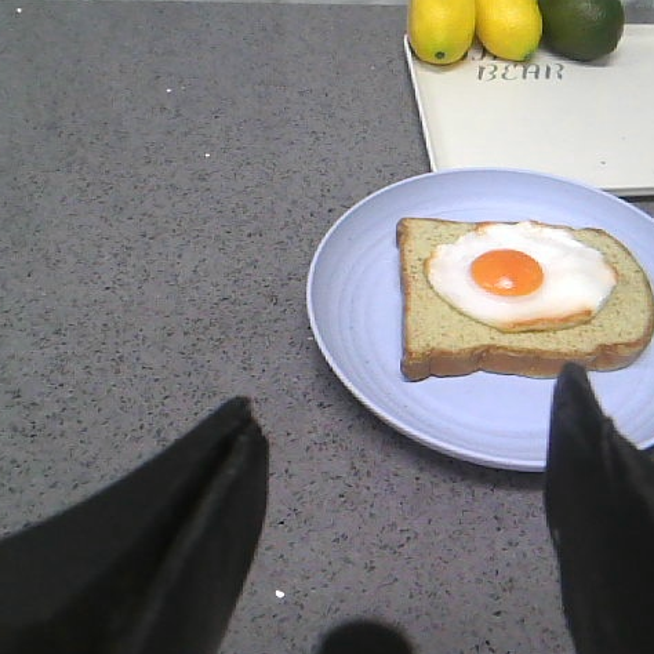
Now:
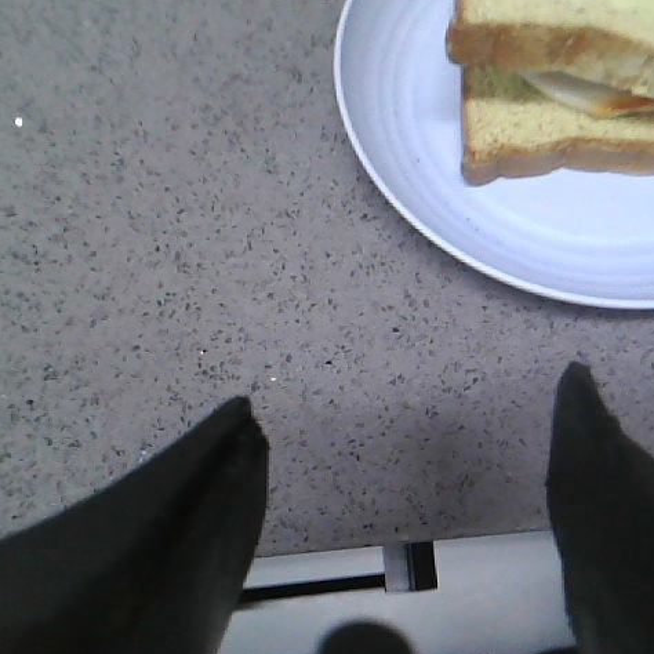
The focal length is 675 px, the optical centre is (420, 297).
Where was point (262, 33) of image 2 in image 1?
[249, 270]
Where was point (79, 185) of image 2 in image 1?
[81, 375]
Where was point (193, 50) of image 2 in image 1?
[192, 279]
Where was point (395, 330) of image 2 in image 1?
[341, 496]
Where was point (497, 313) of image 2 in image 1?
[428, 483]
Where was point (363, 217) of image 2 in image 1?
[320, 404]
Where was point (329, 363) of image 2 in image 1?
[281, 523]
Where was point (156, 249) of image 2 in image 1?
[140, 426]
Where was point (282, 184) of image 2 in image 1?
[254, 378]
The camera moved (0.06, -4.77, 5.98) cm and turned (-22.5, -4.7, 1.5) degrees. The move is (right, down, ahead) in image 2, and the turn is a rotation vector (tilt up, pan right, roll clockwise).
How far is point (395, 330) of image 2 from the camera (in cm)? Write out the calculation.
In image 1: (341, 496)
Lens distortion: small
With the camera's turn undone = (341, 496) rotated by (22.5, 4.7, -1.5) degrees = (401, 226)
Parallax in y = 226 - 330 = -104 px
Pixels from centre = 226 - 297 = -71 px
Depth = (focal length * move down - pixels from centre * move ahead) / parallax = (675 * (-4.77) - (-71) * 5.98) / (-104) = (-3219.75 - (-424.58)) / (-104) = -2795.17 / (-104) = 26.9 cm
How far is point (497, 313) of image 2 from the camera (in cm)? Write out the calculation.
In image 1: (428, 483)
Lens distortion: small
With the camera's turn undone = (428, 483) rotated by (22.5, 4.7, -1.5) degrees = (485, 212)
Parallax in y = 212 - 313 = -101 px
Pixels from centre = 212 - 297 = -85 px
Depth = (focal length * move down - pixels from centre * move ahead) / parallax = (675 * (-4.77) - (-85) * 5.98) / (-101) = (-3219.75 - (-508.3)) / (-101) = -2711.45 / (-101) = 26.8 cm
